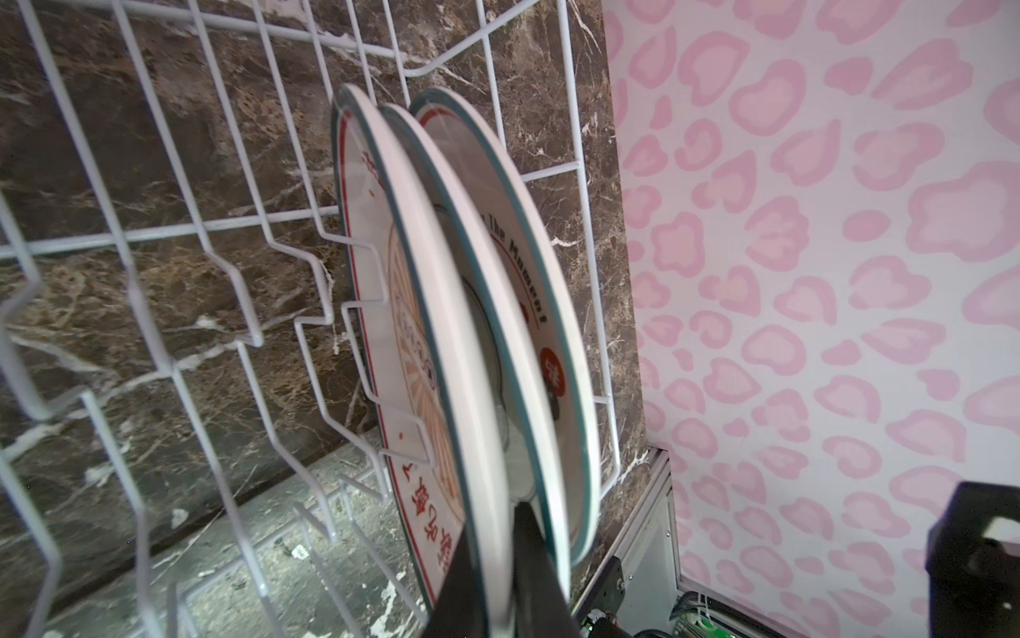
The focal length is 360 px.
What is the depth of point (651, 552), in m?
0.613
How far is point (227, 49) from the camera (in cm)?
18.1
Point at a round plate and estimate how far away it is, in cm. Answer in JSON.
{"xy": [529, 267], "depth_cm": 9.0}
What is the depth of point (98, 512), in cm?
15.6
